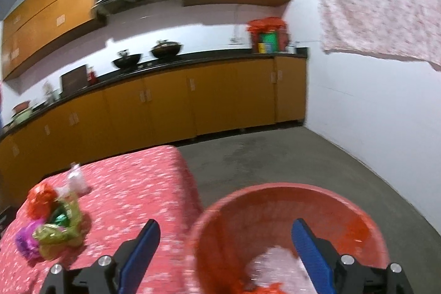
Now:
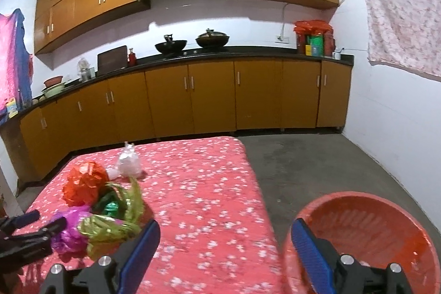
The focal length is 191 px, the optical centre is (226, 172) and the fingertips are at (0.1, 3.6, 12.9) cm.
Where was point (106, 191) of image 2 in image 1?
[57, 206]
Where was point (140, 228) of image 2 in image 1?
[79, 233]
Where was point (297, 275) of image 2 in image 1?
[195, 268]
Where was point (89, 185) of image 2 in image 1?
[42, 202]
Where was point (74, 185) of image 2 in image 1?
[32, 203]
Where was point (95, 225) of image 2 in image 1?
[44, 232]
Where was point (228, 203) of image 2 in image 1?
[147, 206]
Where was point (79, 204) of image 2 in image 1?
[37, 218]
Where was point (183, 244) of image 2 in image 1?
[109, 243]
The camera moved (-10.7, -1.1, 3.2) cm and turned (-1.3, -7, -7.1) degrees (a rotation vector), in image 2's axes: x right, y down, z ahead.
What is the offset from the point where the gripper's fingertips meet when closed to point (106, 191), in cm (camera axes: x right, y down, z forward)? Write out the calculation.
In image 1: (57, 206)
Lens distortion: too large to triangulate
Depth by eye ≈ 26.0 cm
Right of the camera ≈ -19.2 cm
Down from the camera ≈ 3.0 cm
From the fingertips = (right, down, depth) − fingertips = (-19.2, 3.0, 26.0) − (0.1, 3.6, 12.9) = (-19.3, -0.6, 13.1) cm
Between the fingers? no
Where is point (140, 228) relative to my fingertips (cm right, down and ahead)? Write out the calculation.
In image 1: (79, 233)
Lens distortion: too large to triangulate
Depth by eye ≈ 22.2 cm
Right of the camera ≈ -11.2 cm
Down from the camera ≈ 7.2 cm
From the fingertips = (right, down, depth) − fingertips = (-11.2, 7.2, 22.2) − (0.1, 3.6, 12.9) = (-11.3, 3.6, 9.3) cm
Between the fingers? no
